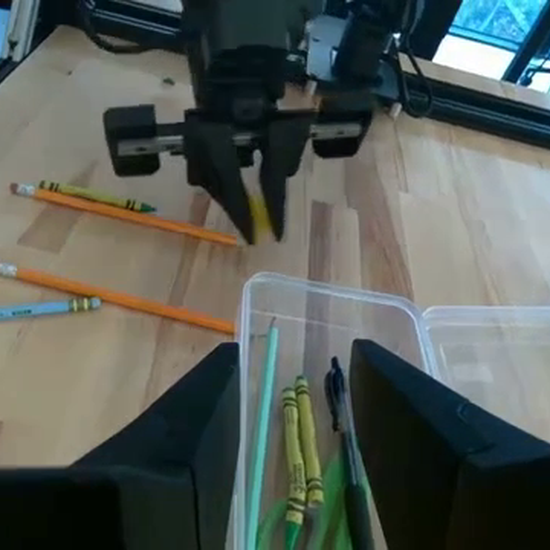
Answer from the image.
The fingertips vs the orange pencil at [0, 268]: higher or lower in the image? Lower
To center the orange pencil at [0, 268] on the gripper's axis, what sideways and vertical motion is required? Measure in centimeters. Left 17.4 centimeters, down 5.4 centimeters
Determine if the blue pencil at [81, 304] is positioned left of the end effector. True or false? True
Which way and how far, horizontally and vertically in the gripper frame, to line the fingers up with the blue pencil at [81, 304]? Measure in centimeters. Left 11.8 centimeters, down 7.5 centimeters
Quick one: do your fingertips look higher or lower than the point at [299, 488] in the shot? Higher
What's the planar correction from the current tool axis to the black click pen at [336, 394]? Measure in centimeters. Right 4.6 centimeters, down 12.6 centimeters
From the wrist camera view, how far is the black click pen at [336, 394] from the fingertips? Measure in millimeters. About 219 millimeters
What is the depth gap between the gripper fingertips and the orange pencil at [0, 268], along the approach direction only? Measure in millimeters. About 212 millimeters
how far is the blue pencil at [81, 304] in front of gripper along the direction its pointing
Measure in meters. About 0.199 meters
